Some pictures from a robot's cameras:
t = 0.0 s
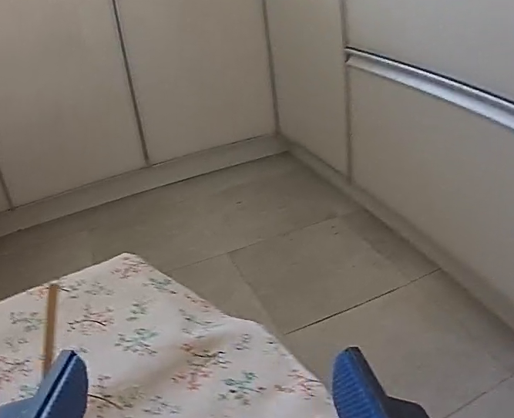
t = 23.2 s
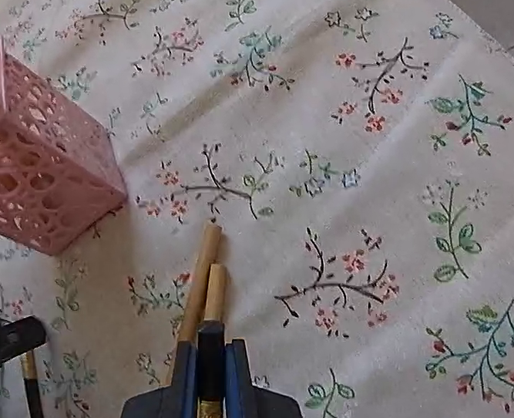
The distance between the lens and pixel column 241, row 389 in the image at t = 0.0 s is 16.6 inches.
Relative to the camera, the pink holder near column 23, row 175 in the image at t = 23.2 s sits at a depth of 8.7 inches.
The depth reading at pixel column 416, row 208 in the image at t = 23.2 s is 8.2 inches.
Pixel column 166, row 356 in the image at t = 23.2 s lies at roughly 9.0 inches from the camera.
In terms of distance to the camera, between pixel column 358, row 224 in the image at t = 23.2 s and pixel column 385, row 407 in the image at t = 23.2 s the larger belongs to pixel column 358, row 224 in the image at t = 23.2 s.
